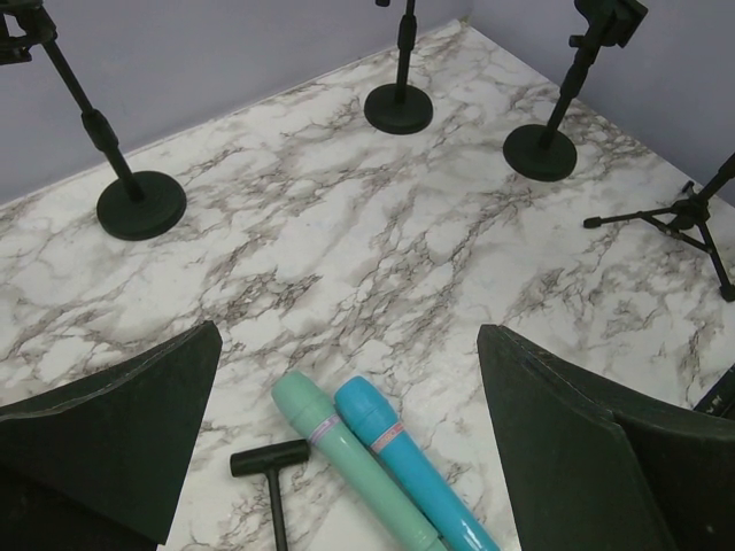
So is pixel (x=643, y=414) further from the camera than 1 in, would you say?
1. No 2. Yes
2. Yes
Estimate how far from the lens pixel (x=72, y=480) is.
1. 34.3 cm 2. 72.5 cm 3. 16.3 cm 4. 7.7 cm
4. 7.7 cm
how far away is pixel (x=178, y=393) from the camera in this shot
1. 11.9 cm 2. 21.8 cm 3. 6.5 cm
1. 11.9 cm
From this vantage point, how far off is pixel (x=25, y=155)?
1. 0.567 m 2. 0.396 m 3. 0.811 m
1. 0.567 m
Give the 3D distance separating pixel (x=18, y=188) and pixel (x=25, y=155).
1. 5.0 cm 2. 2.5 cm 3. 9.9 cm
1. 5.0 cm
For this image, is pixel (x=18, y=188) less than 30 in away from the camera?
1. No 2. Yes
2. Yes
